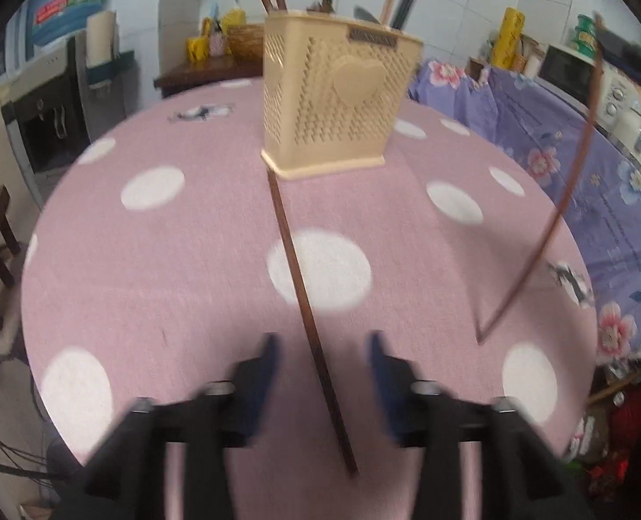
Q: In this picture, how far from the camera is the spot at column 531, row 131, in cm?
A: Estimated at 64.5cm.
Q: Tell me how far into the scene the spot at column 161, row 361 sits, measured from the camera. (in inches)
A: Looks like 4.9in.
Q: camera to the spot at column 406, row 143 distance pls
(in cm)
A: The camera is 34.7cm from the spot at column 406, row 143.
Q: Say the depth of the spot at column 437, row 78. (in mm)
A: The camera is 659mm from the spot at column 437, row 78.
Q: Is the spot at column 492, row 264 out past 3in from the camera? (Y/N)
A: Y
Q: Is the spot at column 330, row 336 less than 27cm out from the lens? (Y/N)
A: Y
